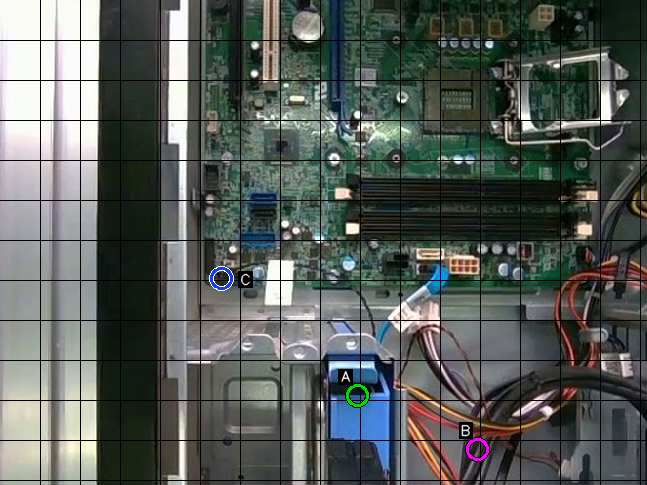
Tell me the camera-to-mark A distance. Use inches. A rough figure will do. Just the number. 7
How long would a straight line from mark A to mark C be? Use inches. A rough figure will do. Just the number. 6
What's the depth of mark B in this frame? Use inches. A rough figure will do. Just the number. 11
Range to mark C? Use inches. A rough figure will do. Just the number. 12
